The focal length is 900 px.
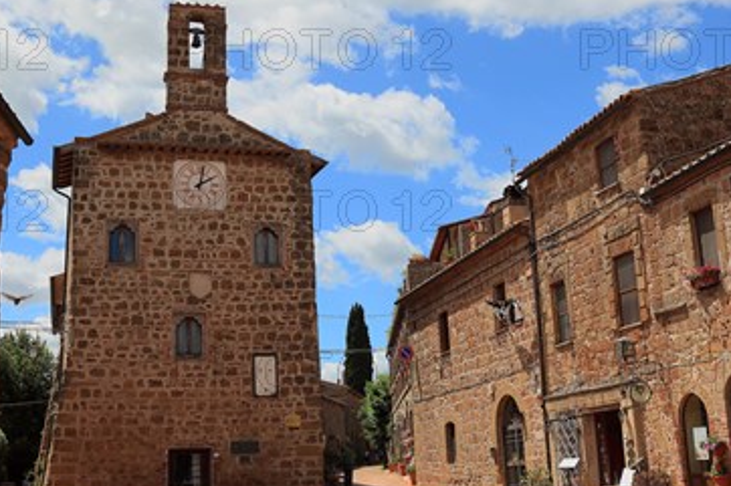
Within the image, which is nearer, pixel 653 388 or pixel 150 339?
pixel 653 388

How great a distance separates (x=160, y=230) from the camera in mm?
21763

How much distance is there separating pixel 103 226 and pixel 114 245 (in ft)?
1.59

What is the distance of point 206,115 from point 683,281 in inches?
489

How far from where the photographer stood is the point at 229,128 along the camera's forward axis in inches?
896

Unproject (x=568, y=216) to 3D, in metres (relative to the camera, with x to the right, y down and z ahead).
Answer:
(4.39, -0.56, 19.51)

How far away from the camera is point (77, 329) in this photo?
20.7 m

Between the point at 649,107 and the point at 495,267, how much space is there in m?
7.19

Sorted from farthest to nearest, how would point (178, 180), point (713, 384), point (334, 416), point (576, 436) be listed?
1. point (334, 416)
2. point (178, 180)
3. point (576, 436)
4. point (713, 384)

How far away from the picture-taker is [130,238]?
21.6 m

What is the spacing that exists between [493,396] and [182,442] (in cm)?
775

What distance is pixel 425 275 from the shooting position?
33243 mm

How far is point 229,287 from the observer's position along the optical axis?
2184cm

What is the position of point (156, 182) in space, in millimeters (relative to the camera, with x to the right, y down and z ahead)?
(-5063, -1463, 21998)

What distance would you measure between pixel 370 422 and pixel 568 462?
1175 inches

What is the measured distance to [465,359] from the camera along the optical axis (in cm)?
2462

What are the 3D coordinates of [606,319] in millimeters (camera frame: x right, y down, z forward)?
(4772, 1519, 17800)

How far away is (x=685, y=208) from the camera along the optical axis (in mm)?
15518

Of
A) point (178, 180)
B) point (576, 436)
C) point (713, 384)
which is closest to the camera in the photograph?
point (713, 384)

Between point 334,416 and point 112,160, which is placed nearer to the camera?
point 112,160

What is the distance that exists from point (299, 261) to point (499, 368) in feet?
18.5

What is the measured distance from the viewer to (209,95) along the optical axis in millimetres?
22921

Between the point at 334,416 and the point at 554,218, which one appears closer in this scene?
the point at 554,218
